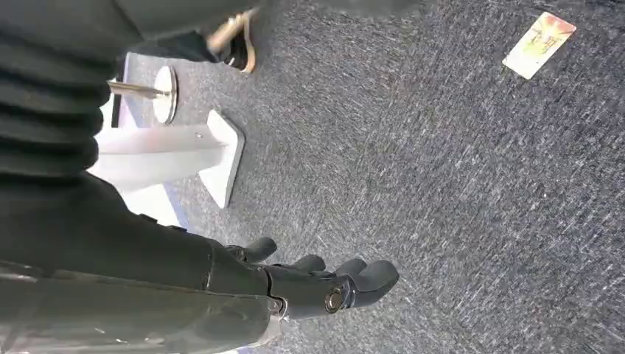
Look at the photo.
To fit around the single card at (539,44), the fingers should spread 0.063 metres.
